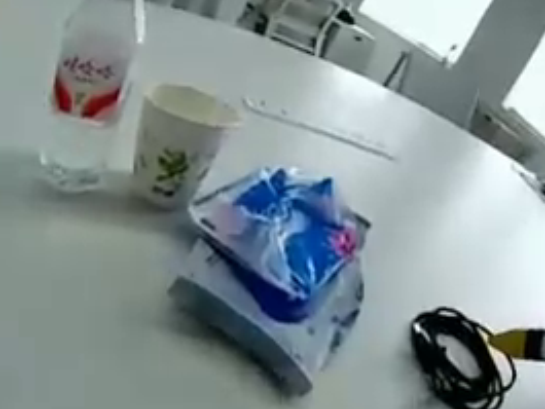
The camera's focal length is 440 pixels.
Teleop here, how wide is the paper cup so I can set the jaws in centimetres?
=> Approx. 5.8 centimetres.
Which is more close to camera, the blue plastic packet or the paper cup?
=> The paper cup.
